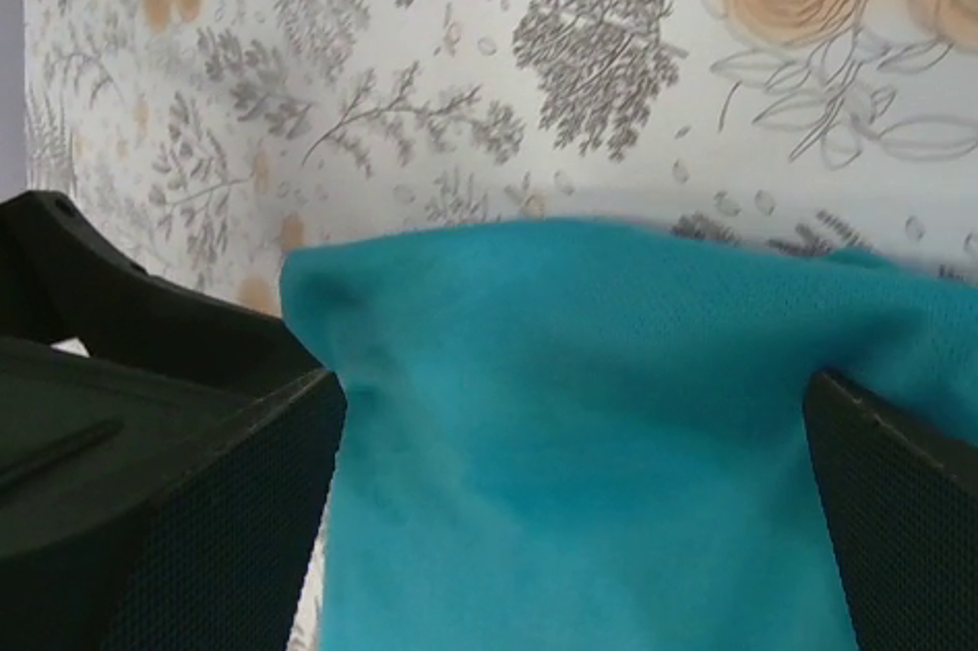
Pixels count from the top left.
1. To bring the teal cloth at column 582, row 567 to the fabric at column 338, row 50, should the robot move it toward the left or the right side of the image?
1: right
2: left
2
2. If the gripper were moved 10 cm forward, would its fingertips pass beyond the fabric at column 338, row 50?
1: Yes
2: No
2
3. Does sliding the teal cloth at column 582, row 567 across to the fabric at column 338, row 50 bring it closer to the camera or take it farther from the camera?
1: closer
2: farther
2
4. Is the fabric at column 338, row 50 down or up from the teal cloth at column 582, row 567, going by the image?
1: down
2: up
2
